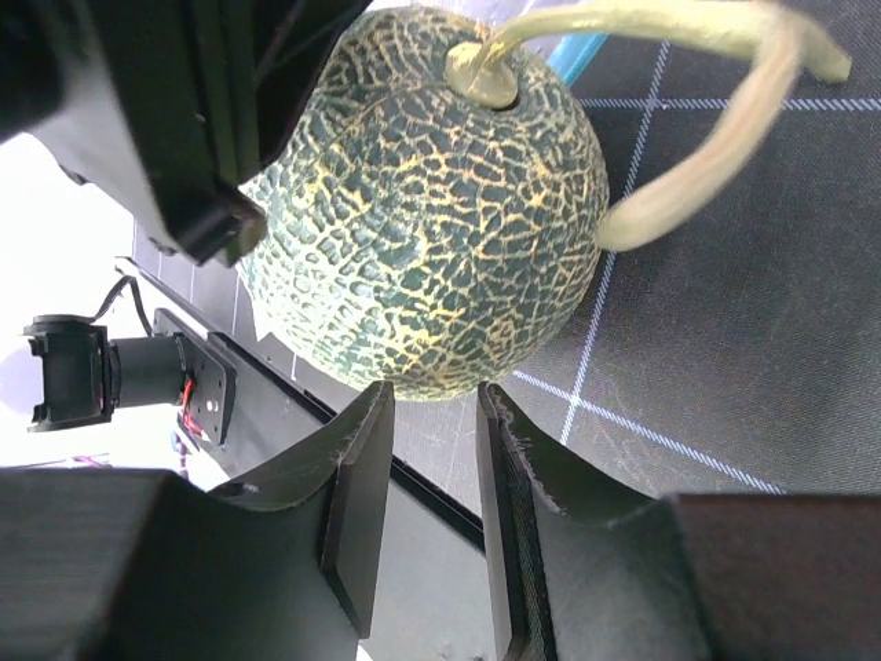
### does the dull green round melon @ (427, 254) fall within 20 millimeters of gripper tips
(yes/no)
no

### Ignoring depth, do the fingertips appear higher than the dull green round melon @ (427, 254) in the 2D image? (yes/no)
no

